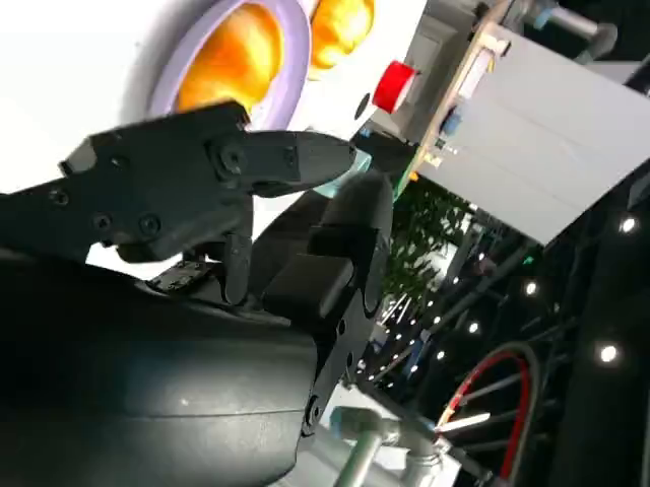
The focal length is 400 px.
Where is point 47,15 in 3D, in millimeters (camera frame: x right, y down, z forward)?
(-124, -104, 176)

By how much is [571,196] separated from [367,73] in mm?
2153

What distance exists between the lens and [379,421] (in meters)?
1.431

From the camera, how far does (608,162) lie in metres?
2.100

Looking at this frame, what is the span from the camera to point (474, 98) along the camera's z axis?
2222 mm

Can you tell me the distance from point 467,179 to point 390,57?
201.7 cm

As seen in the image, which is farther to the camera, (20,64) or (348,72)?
(348,72)

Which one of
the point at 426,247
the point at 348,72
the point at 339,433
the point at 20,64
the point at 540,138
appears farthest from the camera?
the point at 426,247

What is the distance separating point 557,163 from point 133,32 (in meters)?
2.492

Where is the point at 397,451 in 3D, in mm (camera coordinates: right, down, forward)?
(316, 896, 1727)

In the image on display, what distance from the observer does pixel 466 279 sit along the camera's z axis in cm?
496.9

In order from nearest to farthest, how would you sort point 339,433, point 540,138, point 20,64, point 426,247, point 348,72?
point 20,64, point 348,72, point 339,433, point 540,138, point 426,247

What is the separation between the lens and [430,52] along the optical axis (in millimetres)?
2210

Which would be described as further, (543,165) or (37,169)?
(543,165)

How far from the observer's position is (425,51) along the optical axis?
7.284 ft

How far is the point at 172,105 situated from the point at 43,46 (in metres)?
0.071

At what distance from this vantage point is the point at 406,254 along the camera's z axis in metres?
4.258

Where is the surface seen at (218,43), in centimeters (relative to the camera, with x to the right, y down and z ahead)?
(-6.7, -13.0, 25.1)

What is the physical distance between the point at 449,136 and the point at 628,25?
1400mm

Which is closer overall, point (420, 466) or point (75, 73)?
point (75, 73)

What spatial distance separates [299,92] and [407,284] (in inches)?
159.83

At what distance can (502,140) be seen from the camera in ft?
7.551

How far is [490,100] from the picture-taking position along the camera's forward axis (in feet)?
7.181
